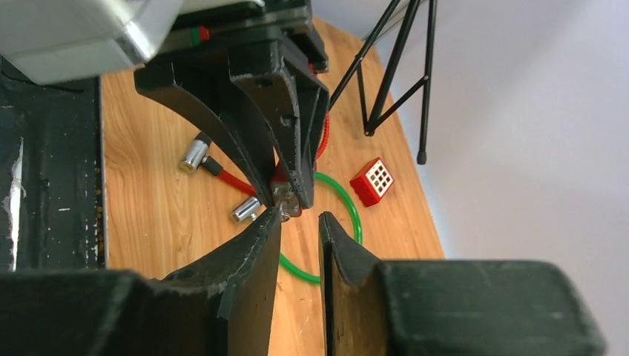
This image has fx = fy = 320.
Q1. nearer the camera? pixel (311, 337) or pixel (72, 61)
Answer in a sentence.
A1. That would be pixel (72, 61).

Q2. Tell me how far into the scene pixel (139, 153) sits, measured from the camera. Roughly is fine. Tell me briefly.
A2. Roughly 38 centimeters.

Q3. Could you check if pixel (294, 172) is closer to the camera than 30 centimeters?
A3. yep

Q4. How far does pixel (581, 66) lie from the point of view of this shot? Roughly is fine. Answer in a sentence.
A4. Pixel (581, 66) sits about 62 centimeters away.

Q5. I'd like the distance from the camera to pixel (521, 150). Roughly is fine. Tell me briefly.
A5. Looks like 68 centimeters.

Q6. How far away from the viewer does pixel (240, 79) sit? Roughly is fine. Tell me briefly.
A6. Maybe 12 centimeters.

